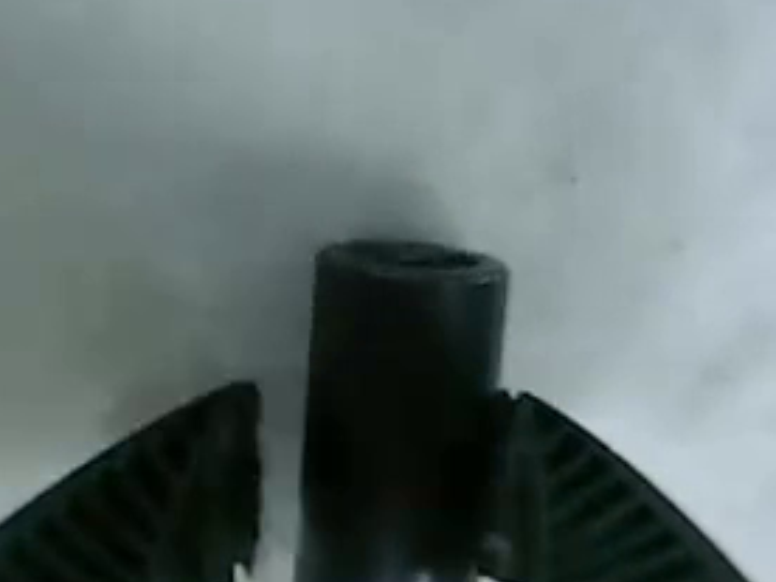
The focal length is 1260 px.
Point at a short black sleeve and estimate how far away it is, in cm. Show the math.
Position in the image: (400, 417)
Edges: (305, 435), (493, 448)
Apparent size = sqrt((493 - 305)**2 + (448 - 435)**2) = 188 px
Real size ~ 1.8 cm
Depth = focal length * real size / apparent size = 1260 * 1.8 / 188 = 12.1 cm
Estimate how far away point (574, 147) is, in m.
0.145
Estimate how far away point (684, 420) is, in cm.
15.2
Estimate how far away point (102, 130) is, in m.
0.138
